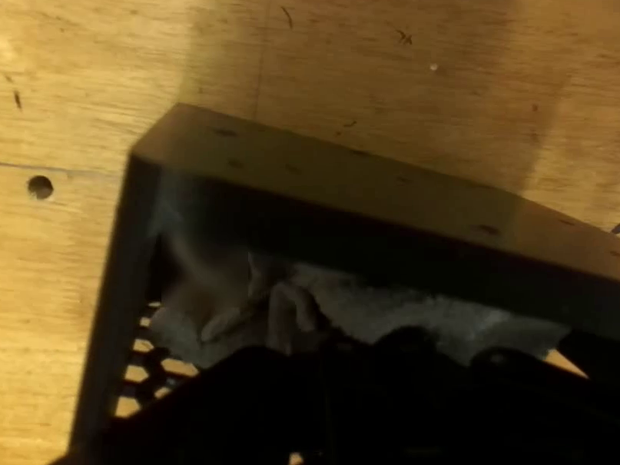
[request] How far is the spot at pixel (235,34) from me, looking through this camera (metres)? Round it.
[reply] 0.21
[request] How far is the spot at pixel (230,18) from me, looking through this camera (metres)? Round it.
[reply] 0.20
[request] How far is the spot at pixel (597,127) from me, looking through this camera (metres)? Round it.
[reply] 0.24
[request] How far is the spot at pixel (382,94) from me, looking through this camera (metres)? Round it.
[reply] 0.22
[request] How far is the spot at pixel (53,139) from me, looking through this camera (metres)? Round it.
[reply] 0.21
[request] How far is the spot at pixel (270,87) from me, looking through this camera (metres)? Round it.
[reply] 0.21
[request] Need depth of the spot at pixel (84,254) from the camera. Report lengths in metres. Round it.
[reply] 0.22
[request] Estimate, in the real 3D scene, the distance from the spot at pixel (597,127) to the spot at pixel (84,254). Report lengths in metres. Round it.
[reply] 0.21
